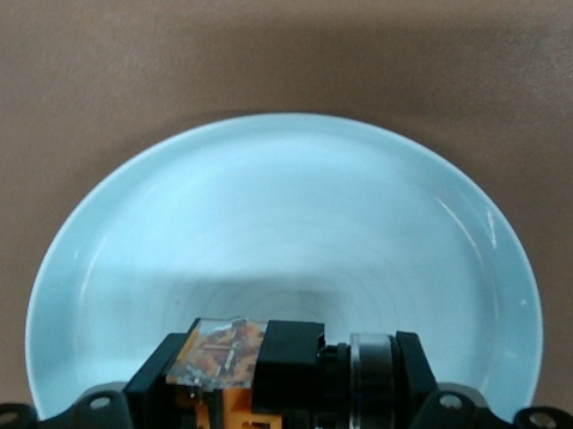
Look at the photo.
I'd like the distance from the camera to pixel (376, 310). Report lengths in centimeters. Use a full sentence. The estimated depth of pixel (376, 310) from the camera is 17.9 cm.
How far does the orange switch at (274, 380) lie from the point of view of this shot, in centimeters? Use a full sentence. The orange switch at (274, 380) appears at a camera distance of 12.8 cm.
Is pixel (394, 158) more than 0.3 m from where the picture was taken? No.
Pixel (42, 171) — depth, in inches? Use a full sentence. From the lens, pixel (42, 171) is about 6.7 in away.
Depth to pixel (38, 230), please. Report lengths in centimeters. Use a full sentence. Looking through the camera, pixel (38, 230) is about 17.7 cm away.
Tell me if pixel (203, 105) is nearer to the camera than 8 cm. No.
